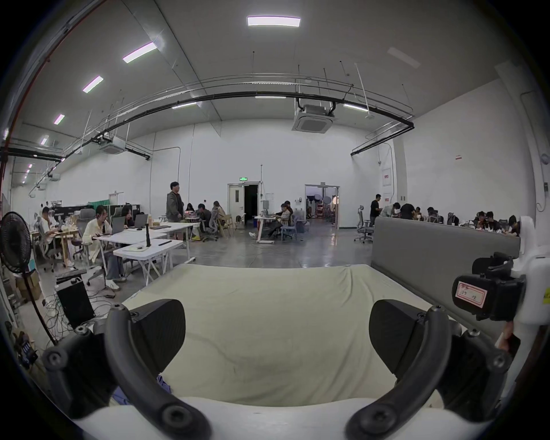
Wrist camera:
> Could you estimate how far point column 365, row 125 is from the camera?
639.3 cm
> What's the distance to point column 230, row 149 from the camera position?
698.1 cm
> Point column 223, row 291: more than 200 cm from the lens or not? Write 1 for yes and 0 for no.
0
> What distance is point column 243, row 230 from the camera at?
662.7 cm
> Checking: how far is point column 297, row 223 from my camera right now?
625.7 cm
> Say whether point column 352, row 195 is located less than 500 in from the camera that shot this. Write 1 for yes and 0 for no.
1
